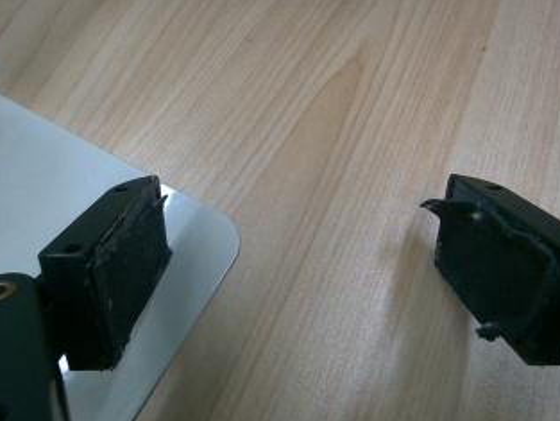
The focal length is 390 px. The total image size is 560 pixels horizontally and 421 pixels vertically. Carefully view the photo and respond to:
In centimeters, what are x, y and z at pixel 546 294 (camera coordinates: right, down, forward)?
(4.5, 1.4, 6.6)

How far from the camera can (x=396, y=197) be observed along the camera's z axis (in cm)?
11.1

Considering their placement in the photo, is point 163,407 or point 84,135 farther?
point 84,135

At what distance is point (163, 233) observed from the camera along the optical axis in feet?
0.313

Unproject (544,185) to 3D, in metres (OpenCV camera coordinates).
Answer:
(0.078, -0.007, 0.114)

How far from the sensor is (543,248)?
0.217 ft

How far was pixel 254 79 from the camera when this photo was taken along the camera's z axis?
0.128 m

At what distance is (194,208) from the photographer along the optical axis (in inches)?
4.25

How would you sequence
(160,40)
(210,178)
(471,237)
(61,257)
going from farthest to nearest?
1. (160,40)
2. (210,178)
3. (471,237)
4. (61,257)

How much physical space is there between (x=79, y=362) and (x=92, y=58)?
0.348ft

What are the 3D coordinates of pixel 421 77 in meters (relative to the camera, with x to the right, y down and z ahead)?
(0.048, -0.045, 0.130)

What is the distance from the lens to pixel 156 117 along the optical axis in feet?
0.397

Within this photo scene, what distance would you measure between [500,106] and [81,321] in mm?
132

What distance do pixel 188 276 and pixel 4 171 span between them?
6.4 centimetres

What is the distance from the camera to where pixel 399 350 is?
0.094m

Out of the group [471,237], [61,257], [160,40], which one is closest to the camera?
[61,257]

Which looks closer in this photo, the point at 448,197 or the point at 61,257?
the point at 61,257

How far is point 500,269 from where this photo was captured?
0.075 meters

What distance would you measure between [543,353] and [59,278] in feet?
0.279

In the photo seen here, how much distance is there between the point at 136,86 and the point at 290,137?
0.177ft

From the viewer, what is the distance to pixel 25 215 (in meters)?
0.105

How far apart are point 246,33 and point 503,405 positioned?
0.135m

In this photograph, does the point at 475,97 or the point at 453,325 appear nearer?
the point at 453,325
